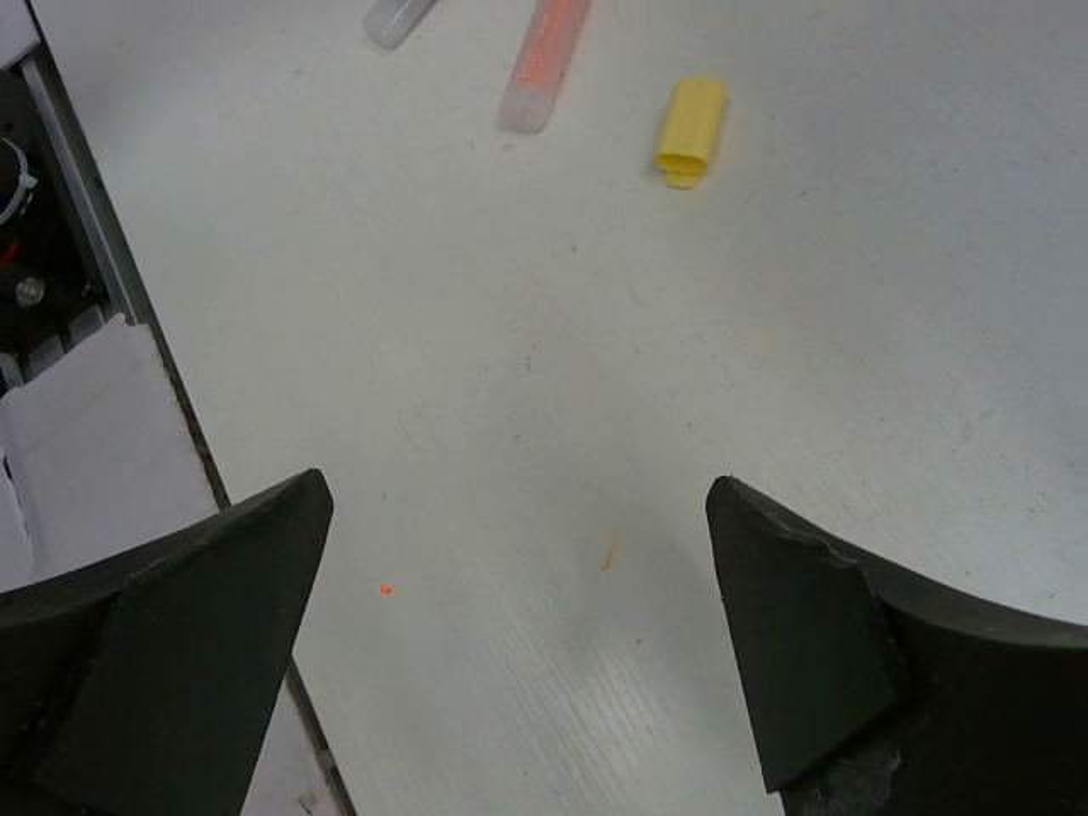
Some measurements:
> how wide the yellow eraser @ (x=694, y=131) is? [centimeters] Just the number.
2.4
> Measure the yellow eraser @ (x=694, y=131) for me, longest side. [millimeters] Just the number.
47
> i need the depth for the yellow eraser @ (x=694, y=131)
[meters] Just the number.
0.281
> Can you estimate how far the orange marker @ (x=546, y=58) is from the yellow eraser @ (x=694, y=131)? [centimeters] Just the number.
8.7
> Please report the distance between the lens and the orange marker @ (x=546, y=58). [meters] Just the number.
0.315
